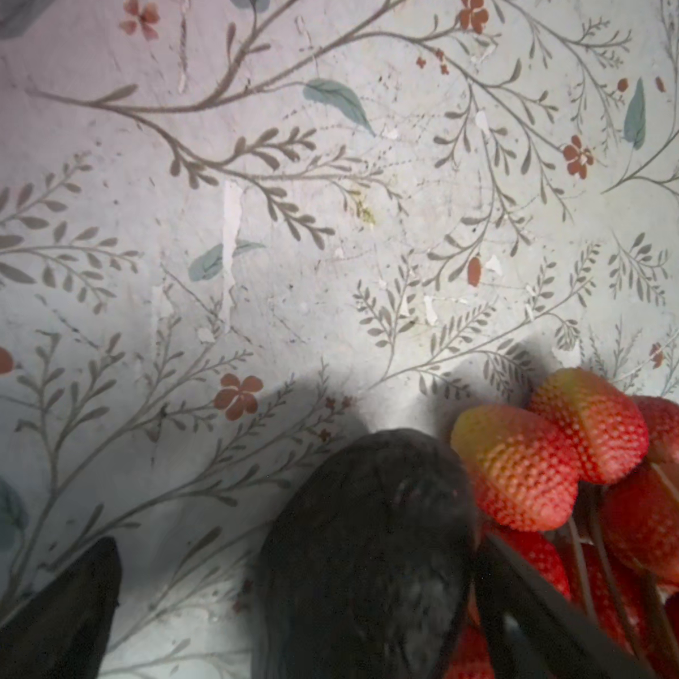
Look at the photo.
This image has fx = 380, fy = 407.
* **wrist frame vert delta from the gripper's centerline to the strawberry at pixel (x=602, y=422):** 6 mm up
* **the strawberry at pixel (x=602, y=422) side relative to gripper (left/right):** Right
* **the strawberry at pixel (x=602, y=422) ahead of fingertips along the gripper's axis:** 40 mm
